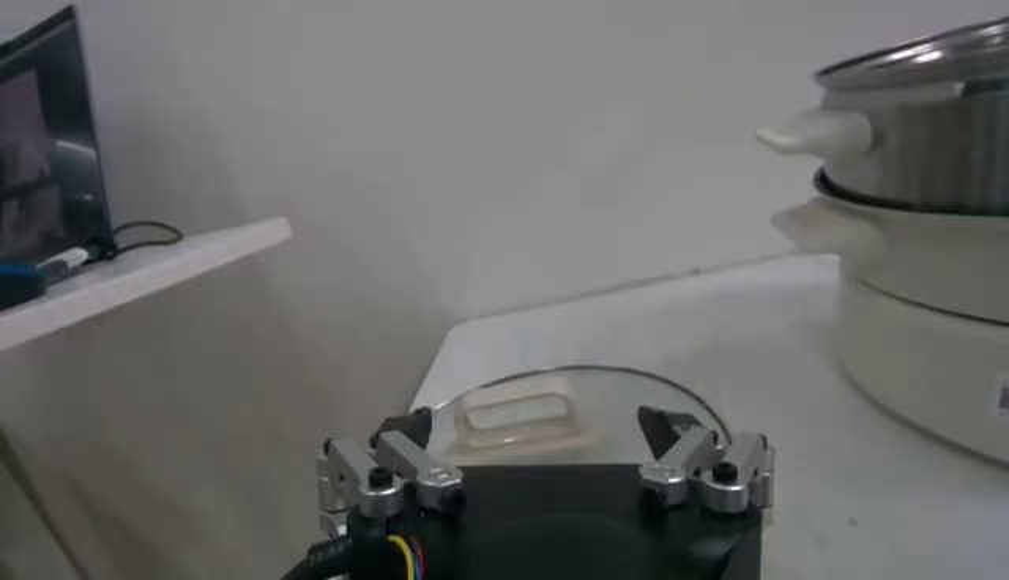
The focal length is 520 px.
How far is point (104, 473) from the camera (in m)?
0.857
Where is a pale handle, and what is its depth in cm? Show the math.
Position in the image: (516, 397)
Edges: (456, 420), (574, 406)
Span in the image = √((574 − 456)² + (420 − 406)²) = 119 px
Physical span ≈ 8.6 cm
Depth = focal length × physical span / span in the image = 520 × 8.6 / 119 = 37.6 cm
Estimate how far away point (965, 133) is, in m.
0.239
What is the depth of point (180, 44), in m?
0.618
